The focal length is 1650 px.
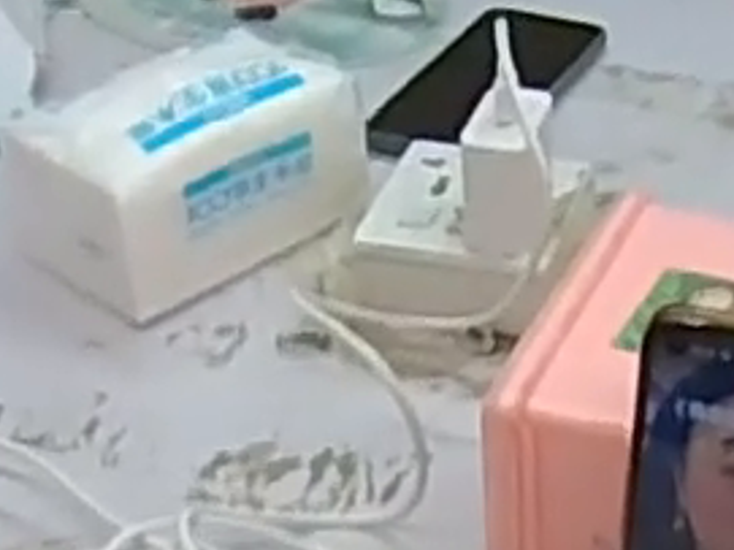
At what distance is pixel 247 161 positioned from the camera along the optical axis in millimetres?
737

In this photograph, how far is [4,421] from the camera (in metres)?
0.680

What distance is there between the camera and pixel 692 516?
1.494 ft

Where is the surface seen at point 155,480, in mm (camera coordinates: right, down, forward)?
(-82, 81, 648)

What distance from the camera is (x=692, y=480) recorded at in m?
0.451

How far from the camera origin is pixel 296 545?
60.5 cm

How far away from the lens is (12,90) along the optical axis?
2.902 feet

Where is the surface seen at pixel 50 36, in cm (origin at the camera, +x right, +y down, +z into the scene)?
(-18.5, -13.9, 97.8)

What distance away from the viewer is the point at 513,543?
1.658ft

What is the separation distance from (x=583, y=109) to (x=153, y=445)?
32.7 cm

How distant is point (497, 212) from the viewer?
709mm

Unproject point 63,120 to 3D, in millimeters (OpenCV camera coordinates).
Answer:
(-134, -68, 737)

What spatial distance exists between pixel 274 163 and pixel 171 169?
0.053m

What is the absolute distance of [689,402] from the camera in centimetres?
44.2
